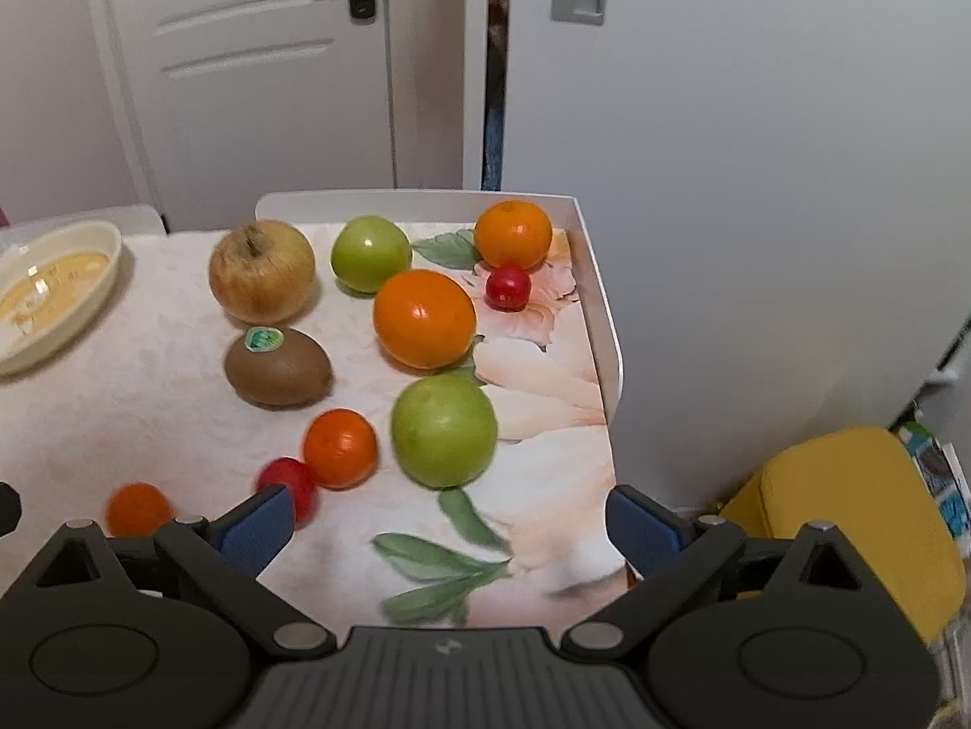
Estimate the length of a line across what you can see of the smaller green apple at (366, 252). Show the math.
Physical size: about 5.4 cm
Edge pixels: (335, 275), (400, 229)
Apparent size = sqrt((400 - 335)^2 + (275 - 229)^2) = 80 px
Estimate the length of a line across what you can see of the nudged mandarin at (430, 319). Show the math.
Physical size: about 5.9 cm
Edge pixels: (373, 319), (476, 319)
Apparent size = 476 - 373 = 103 px
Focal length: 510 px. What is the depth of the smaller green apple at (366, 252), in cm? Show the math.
Distance from the camera = focal length * physical size / apparent size = 510 * 5.4 / 80 = 34.4 cm
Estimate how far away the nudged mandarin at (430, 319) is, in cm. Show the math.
Distance from the camera = focal length * physical size / apparent size = 510 * 5.9 / 103 = 29.2 cm
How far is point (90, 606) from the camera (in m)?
0.053
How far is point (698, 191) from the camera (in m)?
0.444
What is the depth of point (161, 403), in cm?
28.4
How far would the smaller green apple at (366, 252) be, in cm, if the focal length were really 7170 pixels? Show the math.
Distance from the camera = focal length * physical size / apparent size = 7170 * 5.4 / 80 = 484.0 cm
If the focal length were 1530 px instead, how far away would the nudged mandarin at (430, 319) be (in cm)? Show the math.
Distance from the camera = focal length * physical size / apparent size = 1530 * 5.9 / 103 = 87.6 cm
